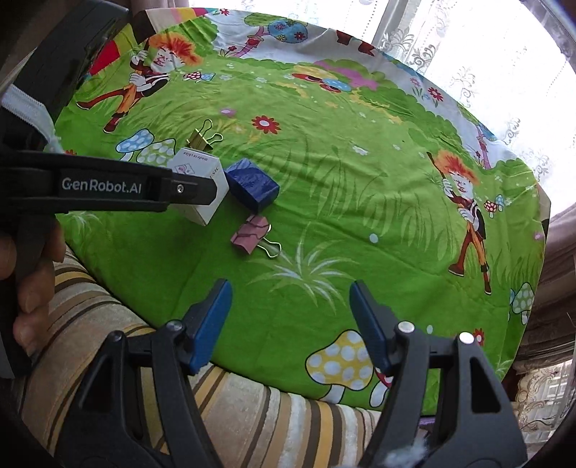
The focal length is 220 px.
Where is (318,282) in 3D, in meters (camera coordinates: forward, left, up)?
(0.190, -0.024, -0.052)

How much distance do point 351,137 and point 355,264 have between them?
7.03 inches

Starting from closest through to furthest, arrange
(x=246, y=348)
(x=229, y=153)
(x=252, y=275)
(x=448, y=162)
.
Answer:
(x=246, y=348) → (x=252, y=275) → (x=229, y=153) → (x=448, y=162)

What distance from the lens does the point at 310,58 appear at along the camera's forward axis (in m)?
0.40

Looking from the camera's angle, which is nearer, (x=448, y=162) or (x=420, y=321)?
(x=420, y=321)

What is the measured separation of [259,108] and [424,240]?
27.9 centimetres

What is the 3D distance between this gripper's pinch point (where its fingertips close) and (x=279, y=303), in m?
0.06

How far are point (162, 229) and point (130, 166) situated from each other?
0.14 m

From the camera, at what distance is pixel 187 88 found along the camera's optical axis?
285 millimetres

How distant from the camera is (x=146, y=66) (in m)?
0.27

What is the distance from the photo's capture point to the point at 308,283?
188 mm

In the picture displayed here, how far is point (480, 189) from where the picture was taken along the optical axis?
12.52 inches

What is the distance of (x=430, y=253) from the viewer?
225 mm

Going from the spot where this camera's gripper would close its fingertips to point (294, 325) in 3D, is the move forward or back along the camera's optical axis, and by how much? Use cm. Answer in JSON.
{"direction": "forward", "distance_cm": 4.1}

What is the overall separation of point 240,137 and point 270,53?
306mm

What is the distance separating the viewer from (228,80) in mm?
309

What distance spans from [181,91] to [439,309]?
47.1cm

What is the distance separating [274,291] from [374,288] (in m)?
0.10

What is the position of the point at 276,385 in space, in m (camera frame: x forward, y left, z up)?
(0.146, 0.013, -0.132)

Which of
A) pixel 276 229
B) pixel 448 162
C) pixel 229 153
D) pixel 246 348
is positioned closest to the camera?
pixel 246 348

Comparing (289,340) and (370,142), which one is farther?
(370,142)

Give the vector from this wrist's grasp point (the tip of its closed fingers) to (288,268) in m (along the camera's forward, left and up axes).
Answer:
(0.062, 0.004, -0.003)

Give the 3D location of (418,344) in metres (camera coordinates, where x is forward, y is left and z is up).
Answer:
(0.061, -0.045, -0.043)

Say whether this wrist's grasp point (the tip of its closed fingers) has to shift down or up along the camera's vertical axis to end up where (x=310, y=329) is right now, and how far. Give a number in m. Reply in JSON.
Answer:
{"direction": "down", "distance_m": 0.052}

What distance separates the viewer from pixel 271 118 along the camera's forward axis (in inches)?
10.79

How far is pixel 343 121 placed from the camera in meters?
0.30

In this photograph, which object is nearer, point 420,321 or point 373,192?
point 420,321
